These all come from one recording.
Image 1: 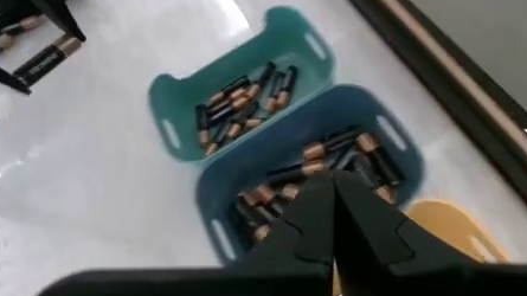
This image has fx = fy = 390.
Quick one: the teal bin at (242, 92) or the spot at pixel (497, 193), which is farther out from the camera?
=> The teal bin at (242, 92).
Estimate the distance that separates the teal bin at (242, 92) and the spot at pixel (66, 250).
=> 22.0 centimeters.
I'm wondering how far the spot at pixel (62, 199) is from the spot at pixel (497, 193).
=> 39.9 centimeters.
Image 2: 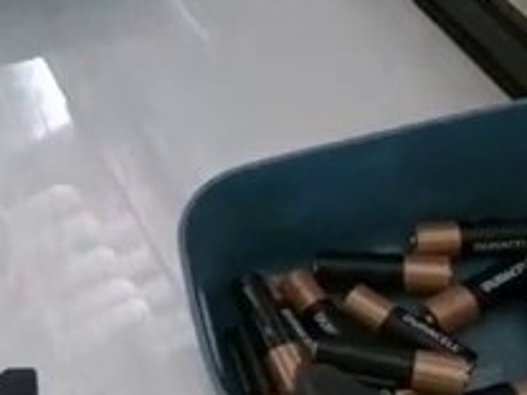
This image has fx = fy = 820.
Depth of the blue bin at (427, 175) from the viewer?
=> 32.3 centimeters.
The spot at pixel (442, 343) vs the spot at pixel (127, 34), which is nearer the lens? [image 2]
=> The spot at pixel (442, 343).
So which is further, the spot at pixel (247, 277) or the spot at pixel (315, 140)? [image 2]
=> The spot at pixel (315, 140).
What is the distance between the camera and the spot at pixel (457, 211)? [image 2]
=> 33.4 centimeters.
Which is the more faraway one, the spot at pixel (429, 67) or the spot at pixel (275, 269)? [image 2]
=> The spot at pixel (429, 67).
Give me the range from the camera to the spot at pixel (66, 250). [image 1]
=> 37.6 centimeters.
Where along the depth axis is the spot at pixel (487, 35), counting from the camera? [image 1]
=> 124.7 centimeters.
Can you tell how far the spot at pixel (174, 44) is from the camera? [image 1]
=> 44.2 centimeters.
